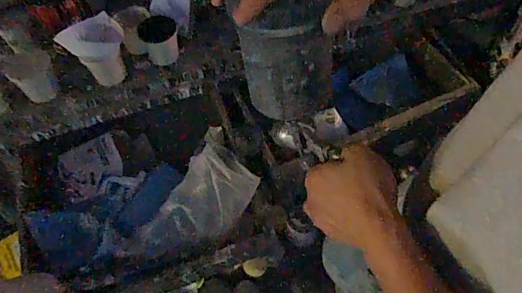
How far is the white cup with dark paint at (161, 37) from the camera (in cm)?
78.8
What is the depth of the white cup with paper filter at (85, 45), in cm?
74.7
